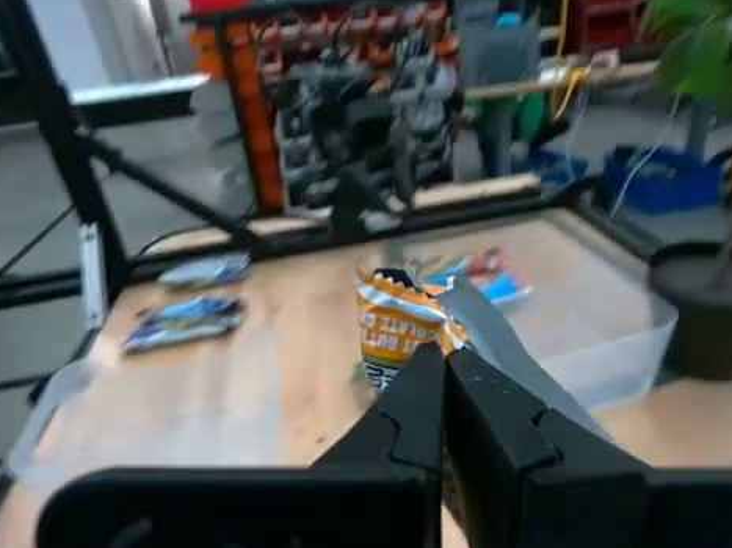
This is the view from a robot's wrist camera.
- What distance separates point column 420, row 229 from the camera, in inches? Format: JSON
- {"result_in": 32.8}
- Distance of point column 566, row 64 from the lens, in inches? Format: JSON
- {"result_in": 95.0}
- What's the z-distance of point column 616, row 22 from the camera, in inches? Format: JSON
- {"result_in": 141.6}
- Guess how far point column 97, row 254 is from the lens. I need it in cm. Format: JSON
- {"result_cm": 73.6}
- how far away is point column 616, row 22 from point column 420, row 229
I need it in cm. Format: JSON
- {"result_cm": 370.9}
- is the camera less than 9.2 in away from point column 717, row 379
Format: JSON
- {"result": false}
